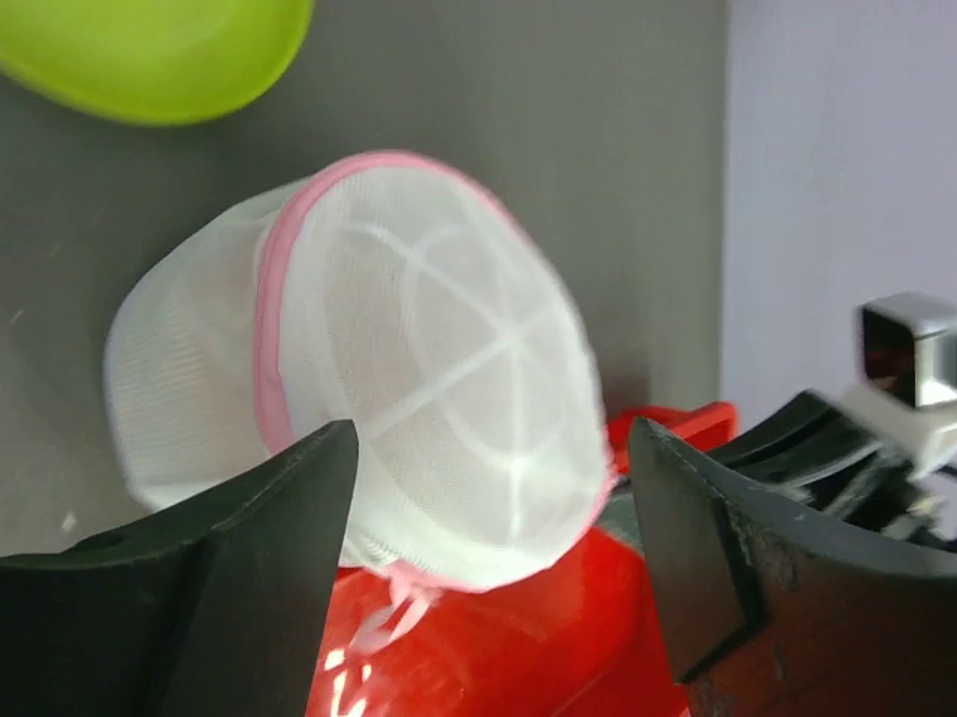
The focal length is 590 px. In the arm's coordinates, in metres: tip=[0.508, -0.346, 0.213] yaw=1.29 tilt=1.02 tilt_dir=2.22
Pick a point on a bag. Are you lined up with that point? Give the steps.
Bag: pixel (404, 374)
Where the gripper would land if lowered straight down: (388, 408)
Offset right in the picture ≈ 0.009 m
Offset up in the picture ≈ 0.010 m
Picture right, in the arm's axes = (cos(yaw), sin(yaw)) = (cos(1.29), sin(1.29)) = (0.277, 0.961)
Picture up, in the arm's axes = (-sin(yaw), cos(yaw)) = (-0.961, 0.277)
Move = offset right × picture right + offset up × picture up = 0.009 × (0.277, 0.961) + 0.010 × (-0.961, 0.277) = (-0.007, 0.011) m
New position = tip + move = (0.508, -0.346) + (-0.007, 0.011) = (0.501, -0.335) m
Distance to move = √((-0.007)² + 0.011²) = 0.013 m
Lined up (within 0.02 m)? 0.013 < 0.02, so yes
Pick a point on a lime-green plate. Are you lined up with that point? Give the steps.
Lime-green plate: pixel (165, 53)
Where the gripper would land if lowered straight down: (388, 408)
Offset right in the picture ≈ -0.025 m
Offset up in the picture ≈ 0.136 m
Picture right, in the arm's axes = (cos(yaw), sin(yaw)) = (cos(1.29), sin(1.29)) = (0.277, 0.961)
Picture up, in the arm's axes = (-sin(yaw), cos(yaw)) = (-0.961, 0.277)
Move = offset right × picture right + offset up × picture up = -0.025 × (0.277, 0.961) + 0.136 × (-0.961, 0.277) = (-0.138, 0.014) m
New position = tip + move = (0.508, -0.346) + (-0.138, 0.014) = (0.370, -0.332) m
Distance to move = √((-0.138)² + 0.014²) = 0.139 m
Lined up (within 0.02 m)? 0.139 ≥ 0.02, so no
